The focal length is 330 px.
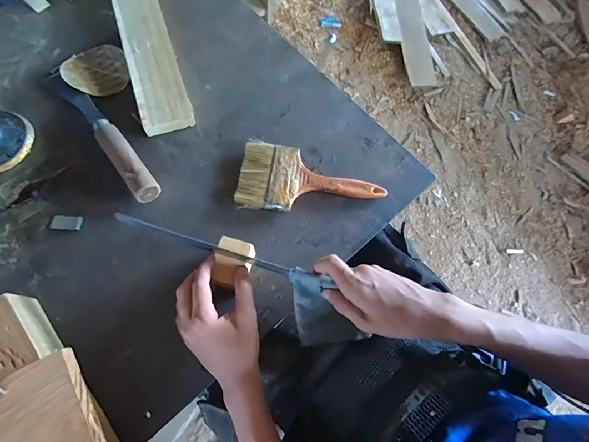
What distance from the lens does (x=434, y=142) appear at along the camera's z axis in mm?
1402

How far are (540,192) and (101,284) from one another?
1.566 metres

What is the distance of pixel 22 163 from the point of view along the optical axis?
0.426 metres

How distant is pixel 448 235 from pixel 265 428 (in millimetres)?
1120

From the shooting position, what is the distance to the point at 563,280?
1221 mm

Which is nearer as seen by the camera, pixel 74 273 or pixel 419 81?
pixel 74 273

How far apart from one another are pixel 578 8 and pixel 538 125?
2.370ft

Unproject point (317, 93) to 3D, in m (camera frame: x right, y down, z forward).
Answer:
(0.034, -0.190, 0.492)

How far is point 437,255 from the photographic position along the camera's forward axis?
121.5 centimetres

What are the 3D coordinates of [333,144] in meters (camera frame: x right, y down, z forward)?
(0.055, -0.108, 0.463)

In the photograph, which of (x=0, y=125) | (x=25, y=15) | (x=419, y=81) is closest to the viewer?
(x=0, y=125)

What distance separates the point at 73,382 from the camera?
0.956ft

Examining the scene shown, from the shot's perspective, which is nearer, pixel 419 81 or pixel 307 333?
pixel 307 333

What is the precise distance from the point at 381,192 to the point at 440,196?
3.255 ft

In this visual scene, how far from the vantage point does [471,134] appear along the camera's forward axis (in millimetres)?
1423

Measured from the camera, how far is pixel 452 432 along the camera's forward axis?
27.2 centimetres

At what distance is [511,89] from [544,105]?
15.8 centimetres

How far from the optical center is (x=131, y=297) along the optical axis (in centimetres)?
38.2

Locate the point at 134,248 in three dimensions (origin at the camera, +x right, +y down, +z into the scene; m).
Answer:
(-0.193, 0.033, 0.400)

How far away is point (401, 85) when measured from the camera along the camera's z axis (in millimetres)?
1519

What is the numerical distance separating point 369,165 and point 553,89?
1.587m

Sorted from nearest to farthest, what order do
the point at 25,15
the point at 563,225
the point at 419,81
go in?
the point at 25,15 → the point at 563,225 → the point at 419,81
